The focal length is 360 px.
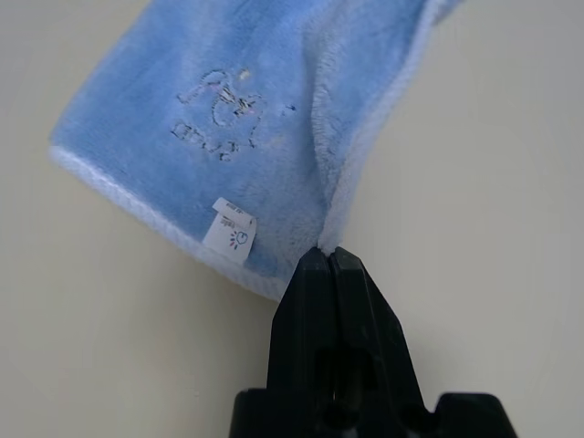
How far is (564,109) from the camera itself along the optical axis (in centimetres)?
17.6

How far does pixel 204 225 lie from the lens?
152 mm

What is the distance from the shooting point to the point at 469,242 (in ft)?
0.56

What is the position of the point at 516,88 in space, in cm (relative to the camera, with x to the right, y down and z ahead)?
(11.5, -6.9, 18.2)

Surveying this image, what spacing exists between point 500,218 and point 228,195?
0.13 m

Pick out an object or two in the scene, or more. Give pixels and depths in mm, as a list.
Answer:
- printed white tag [232,232]: 151 mm

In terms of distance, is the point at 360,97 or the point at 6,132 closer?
the point at 360,97

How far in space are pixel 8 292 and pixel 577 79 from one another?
31.2 cm

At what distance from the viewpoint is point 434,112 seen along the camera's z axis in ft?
0.61

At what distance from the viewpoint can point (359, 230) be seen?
0.581ft

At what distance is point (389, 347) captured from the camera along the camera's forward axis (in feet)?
0.24

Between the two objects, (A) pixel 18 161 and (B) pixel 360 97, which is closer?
(B) pixel 360 97

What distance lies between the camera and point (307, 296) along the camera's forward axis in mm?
86

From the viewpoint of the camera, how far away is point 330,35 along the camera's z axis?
15.5 centimetres

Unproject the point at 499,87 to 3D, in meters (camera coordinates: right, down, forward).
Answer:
(0.107, -0.070, 0.183)

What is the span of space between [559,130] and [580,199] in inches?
1.39

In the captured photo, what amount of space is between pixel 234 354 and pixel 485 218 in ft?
0.44
